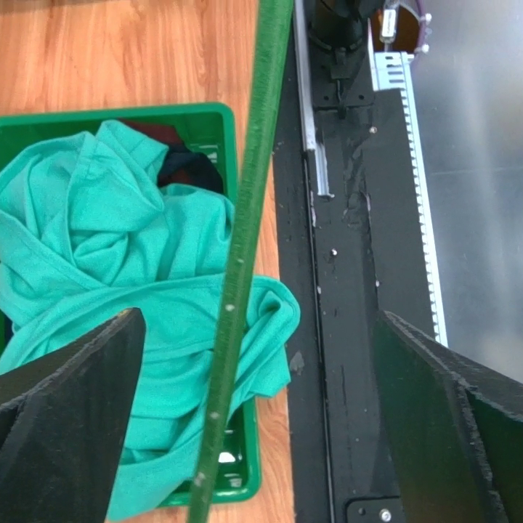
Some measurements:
| the green tray at column 203, row 120 left-right relation to gripper | left |
| depth of the green tray at column 203, row 120 | 47.9 centimeters |
